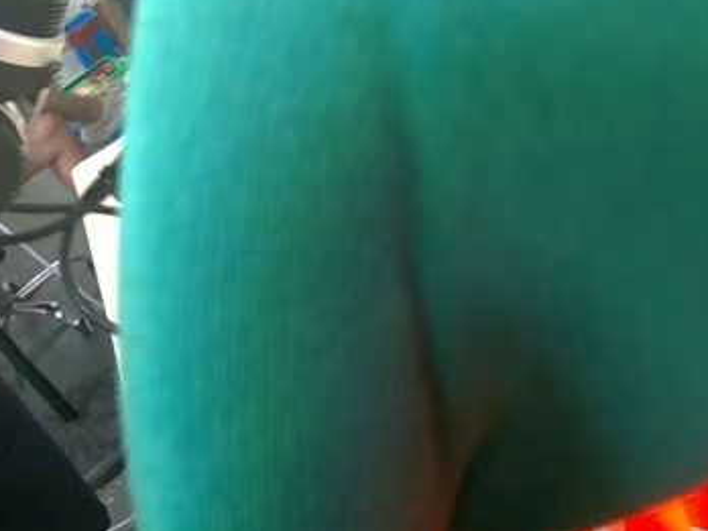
the surface at (532, 55) → the surface at (267, 171) length (m) = 0.026
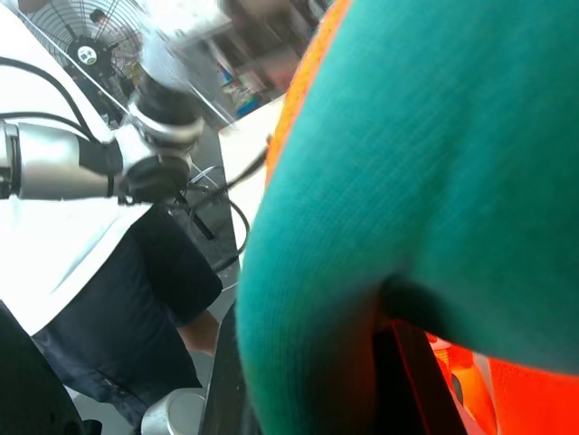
the surface at (366, 96) → the surface at (564, 296) length (m) = 0.050
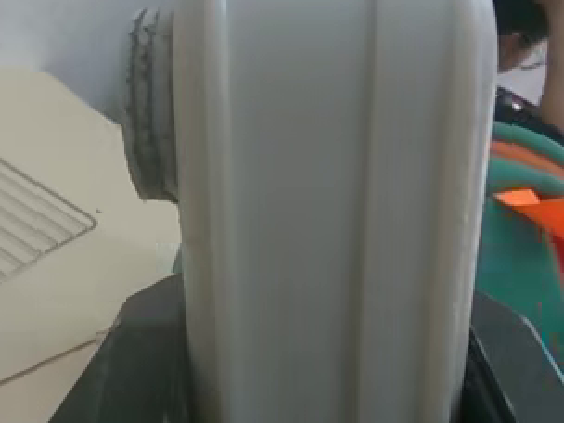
the surface at (394, 334) → the surface at (357, 273) length (m) = 0.006
